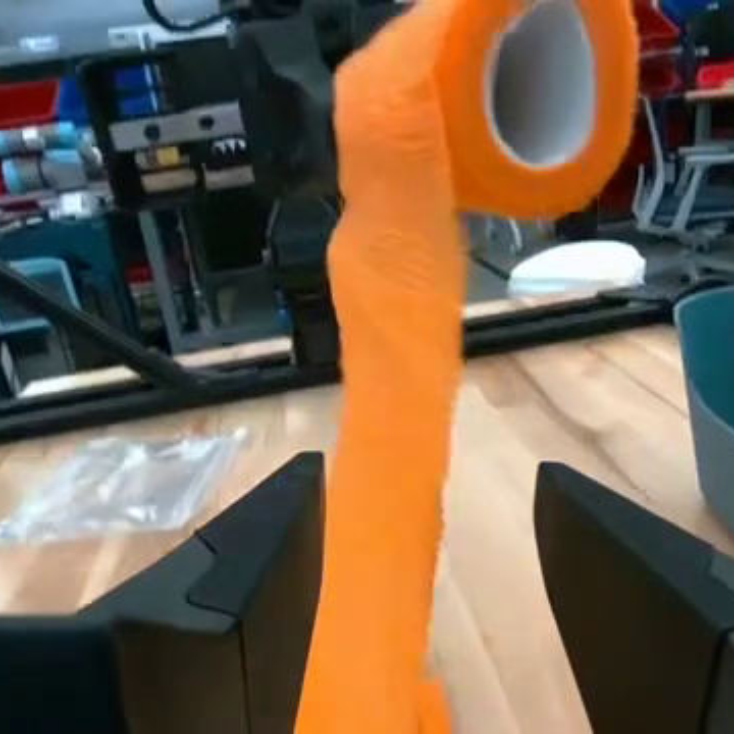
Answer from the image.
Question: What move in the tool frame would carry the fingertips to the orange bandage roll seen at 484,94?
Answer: Right by 0.2 in, up by 2.3 in and forward by 0.3 in

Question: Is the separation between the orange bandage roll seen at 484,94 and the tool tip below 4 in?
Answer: Yes

